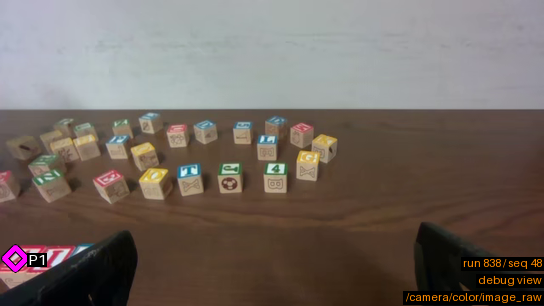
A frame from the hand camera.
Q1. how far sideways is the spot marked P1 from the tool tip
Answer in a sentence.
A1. The lateral shift required before the jaws line up with the spot marked P1 is 0.241 m to the left.

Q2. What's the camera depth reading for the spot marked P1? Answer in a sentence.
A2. The camera is separated from the spot marked P1 by 0.260 m.

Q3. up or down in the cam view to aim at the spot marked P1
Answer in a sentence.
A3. Seen from the hand camera, aiming at the spot marked P1 calls for a shift down.

